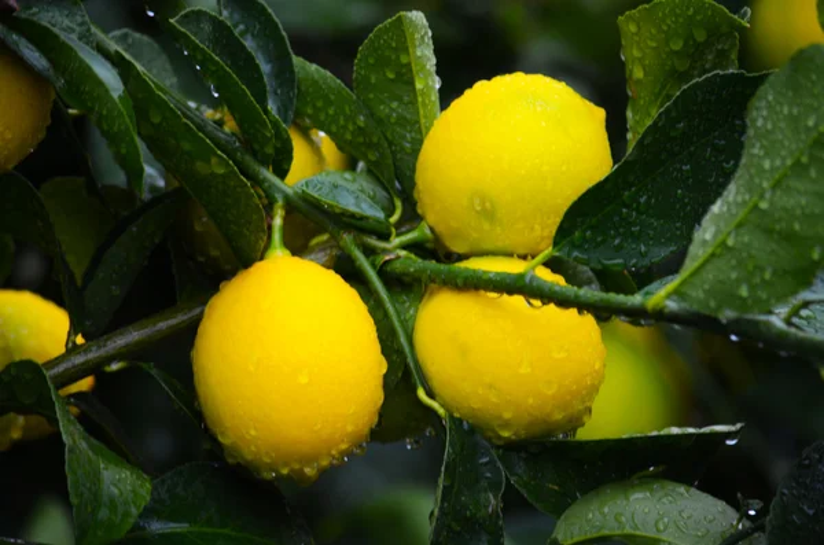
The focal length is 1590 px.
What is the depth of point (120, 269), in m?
0.564
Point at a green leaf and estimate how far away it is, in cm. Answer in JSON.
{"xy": [606, 463], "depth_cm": 52.4}
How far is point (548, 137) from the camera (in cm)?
50.7
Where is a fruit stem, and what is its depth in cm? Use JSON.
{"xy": [278, 231], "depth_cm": 52.6}
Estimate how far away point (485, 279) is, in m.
0.494
